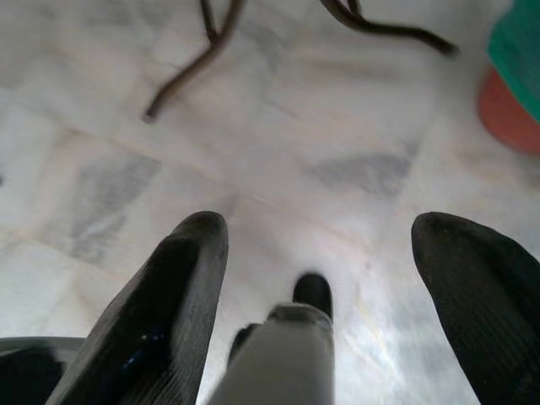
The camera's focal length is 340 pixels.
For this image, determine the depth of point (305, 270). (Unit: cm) I'd say 62.9 cm.
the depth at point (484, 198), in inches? Roughly 24.5 in.
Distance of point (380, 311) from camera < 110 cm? yes
